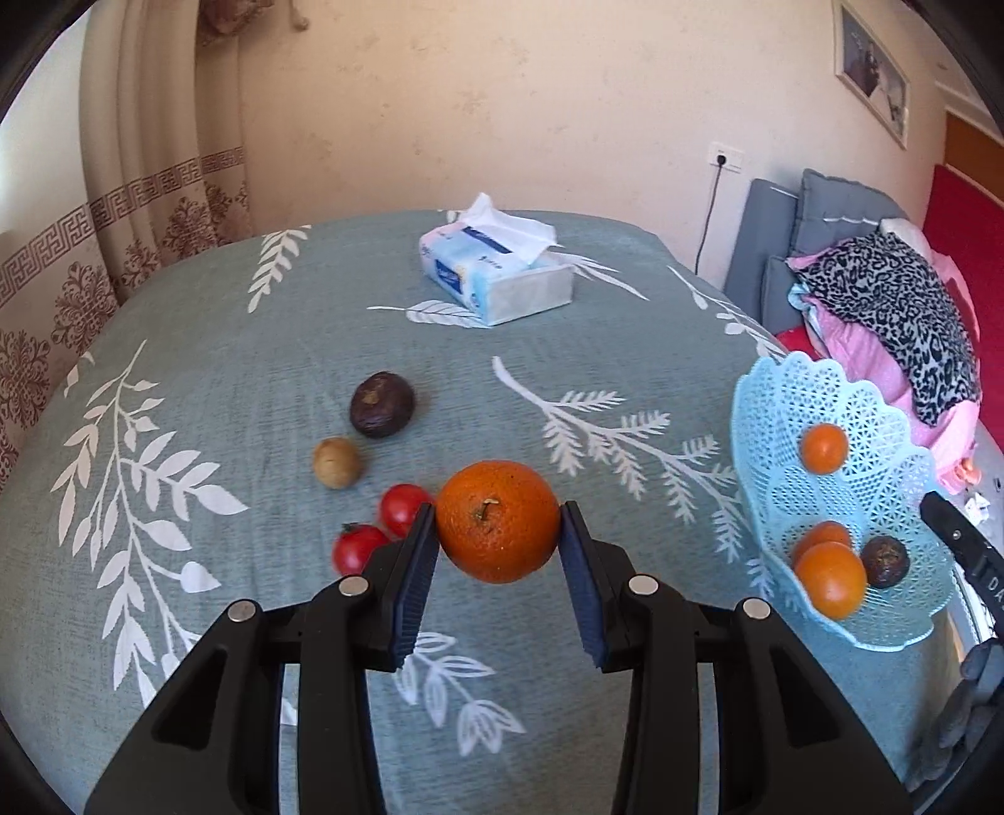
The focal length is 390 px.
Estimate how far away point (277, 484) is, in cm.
19.3
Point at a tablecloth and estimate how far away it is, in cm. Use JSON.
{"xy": [251, 351], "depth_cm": 27.0}
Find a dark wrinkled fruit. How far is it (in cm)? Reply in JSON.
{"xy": [379, 403], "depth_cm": 21.5}
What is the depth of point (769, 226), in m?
1.098
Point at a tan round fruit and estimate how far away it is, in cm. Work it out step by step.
Position in the image: (338, 462)
Opposite edges: (325, 439), (349, 487)
Span in pixels = sqrt((349 - 325)^2 + (487 - 439)^2) = 54 px
Real span: about 2.8 cm
Depth = focal length * real span / span in pixels = 390 * 2.8 / 54 = 20.2 cm
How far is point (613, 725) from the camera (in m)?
0.118
